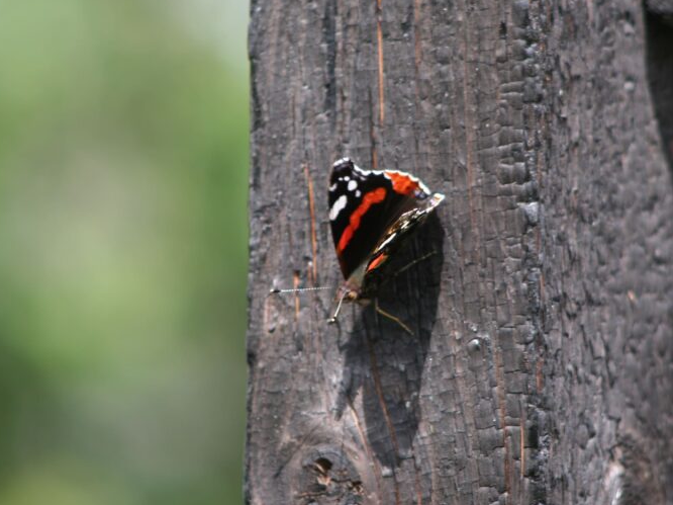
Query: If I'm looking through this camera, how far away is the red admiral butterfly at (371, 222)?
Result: Estimated at 37.3 cm.
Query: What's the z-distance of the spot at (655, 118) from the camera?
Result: I'd estimate 40.9 cm.
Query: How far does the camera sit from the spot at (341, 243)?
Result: I'd estimate 38.0 cm.
